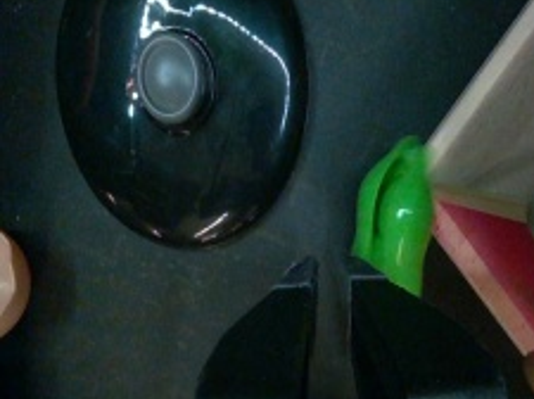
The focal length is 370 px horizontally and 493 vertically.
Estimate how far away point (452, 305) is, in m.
0.20
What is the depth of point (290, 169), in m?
0.18
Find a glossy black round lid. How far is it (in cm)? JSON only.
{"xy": [181, 84], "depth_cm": 15.0}
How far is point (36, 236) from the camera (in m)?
0.18
